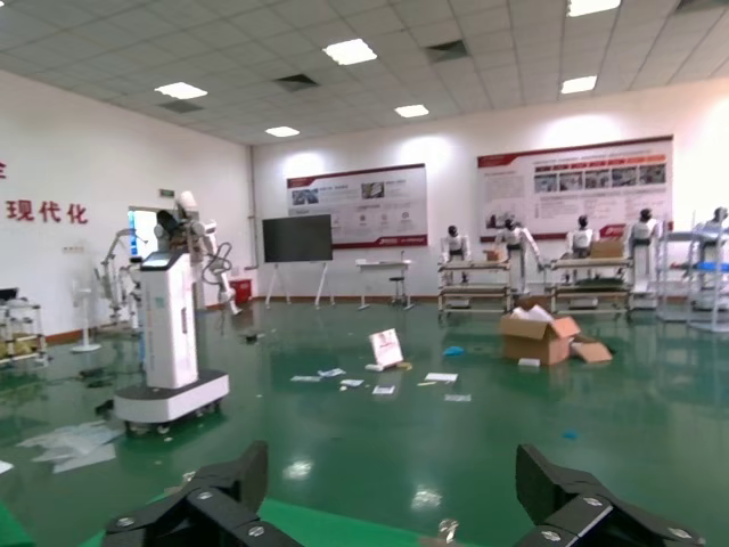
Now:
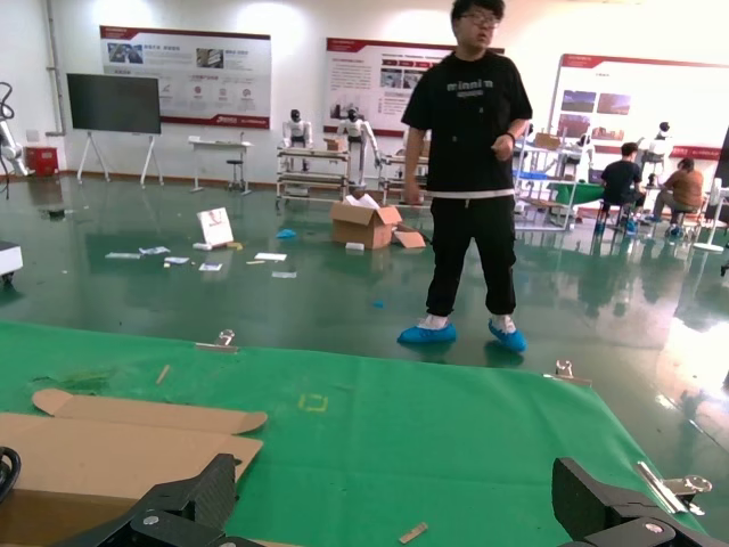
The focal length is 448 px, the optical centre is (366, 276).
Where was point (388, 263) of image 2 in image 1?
[569, 379]
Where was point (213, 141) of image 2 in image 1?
[377, 262]
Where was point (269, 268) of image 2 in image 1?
[441, 390]
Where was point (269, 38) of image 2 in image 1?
[423, 165]
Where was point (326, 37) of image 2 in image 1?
[476, 156]
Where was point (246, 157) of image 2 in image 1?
[407, 274]
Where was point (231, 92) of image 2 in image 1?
[392, 217]
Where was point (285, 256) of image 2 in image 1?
[456, 376]
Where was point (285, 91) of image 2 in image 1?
[440, 209]
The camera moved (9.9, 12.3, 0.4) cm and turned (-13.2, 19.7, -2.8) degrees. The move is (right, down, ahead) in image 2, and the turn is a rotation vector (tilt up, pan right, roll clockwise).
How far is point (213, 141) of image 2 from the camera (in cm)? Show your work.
Match in image 1: (377, 262)
Lens distortion: small
With the camera's turn undone = (377, 262) rotated by (13.2, -19.7, 2.8) degrees = (218, 148)
Shift in y = 148 - 141 = 7 px, too small to triangulate
Depth: about 745.9 cm
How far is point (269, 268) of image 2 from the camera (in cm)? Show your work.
Match in image 1: (441, 390)
Lens distortion: small
With the camera's turn undone = (441, 390) rotated by (13.2, -19.7, 2.8) degrees = (282, 283)
Shift in y = 283 - 268 = 15 px
Pixels from centre = 283 - 276 = 7 px
Depth = (focal length * move down - pixels from centre * move ahead) / shift = (448 * 12.3 - 7 * 0.4) / 15 = (5510.4 - 2.8) / 15 = 5507.6 / 15 = 367.2 cm
